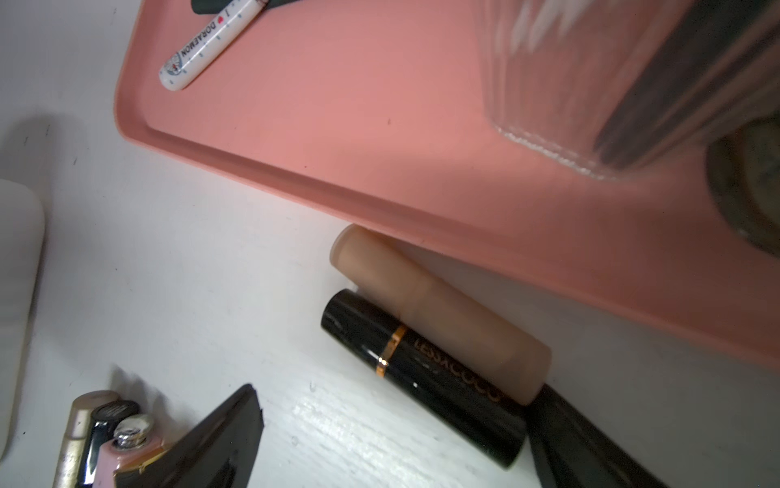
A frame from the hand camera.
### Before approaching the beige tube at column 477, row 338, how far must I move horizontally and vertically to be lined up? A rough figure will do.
About 3 cm to the right and 2 cm up.

